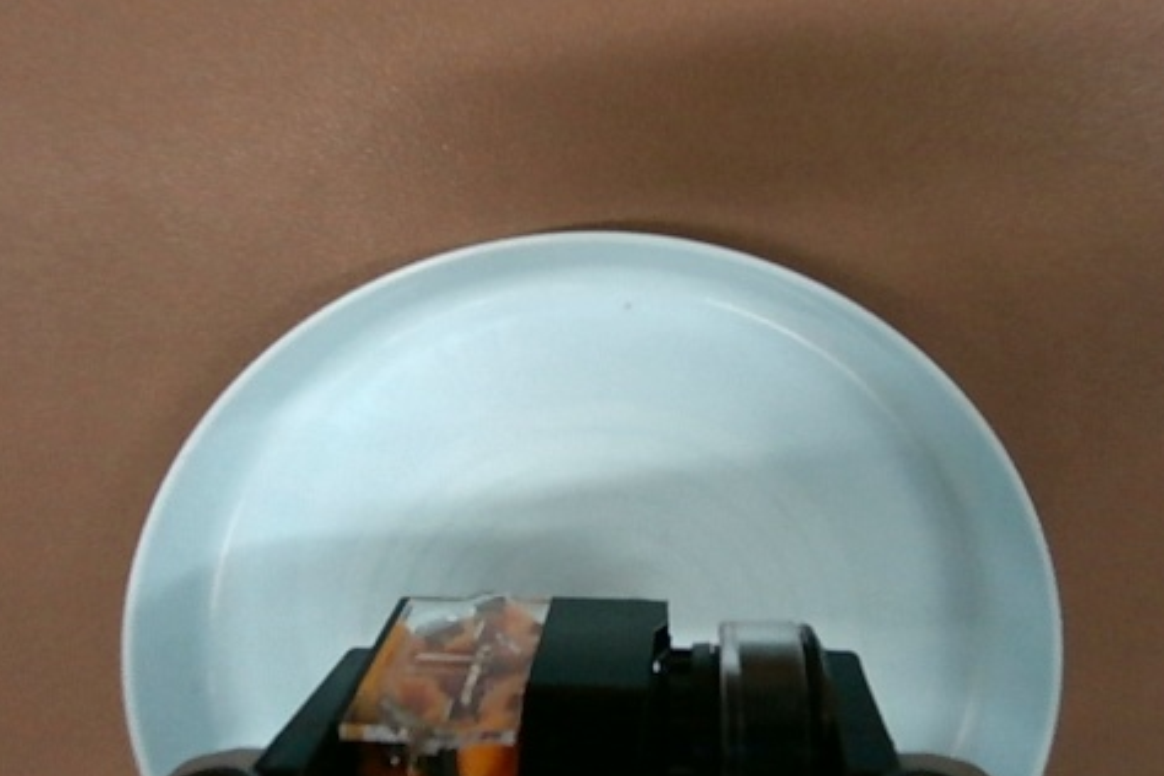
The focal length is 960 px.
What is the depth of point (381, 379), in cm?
18.5
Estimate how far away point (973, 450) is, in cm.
18.3
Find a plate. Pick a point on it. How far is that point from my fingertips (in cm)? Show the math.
Where the fingertips would meet: pixel (598, 721), depth ≈ 16.4 cm
Plate: pixel (561, 413), depth ≈ 19.0 cm
Ahead = object depth − fingertip depth = 19.0 − 16.4 = 2.6 cm
Right of the fingertips ≈ -0.9 cm
Down from the fingertips ≈ -5.2 cm
Total distance = √(ahead² + right² + down²) = √(2.6² + (-0.9)² + (-5.2)²) = 5.9 cm
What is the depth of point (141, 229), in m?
0.185
